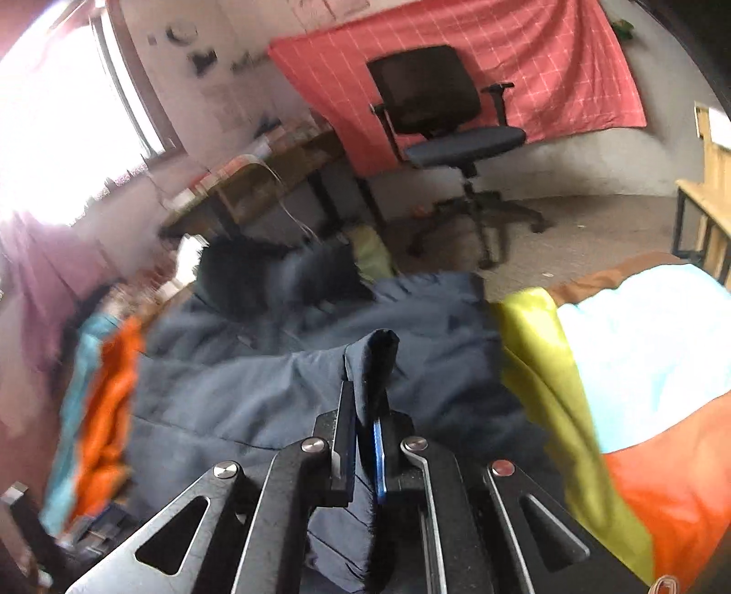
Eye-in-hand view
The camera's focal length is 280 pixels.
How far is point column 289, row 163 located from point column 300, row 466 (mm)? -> 1094 mm
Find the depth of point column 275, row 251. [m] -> 0.406 m
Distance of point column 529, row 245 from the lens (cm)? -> 103.4 cm
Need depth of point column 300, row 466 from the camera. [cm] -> 6.8 cm
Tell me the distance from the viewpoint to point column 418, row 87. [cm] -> 91.6 cm
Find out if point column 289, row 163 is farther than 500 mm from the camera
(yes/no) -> Yes
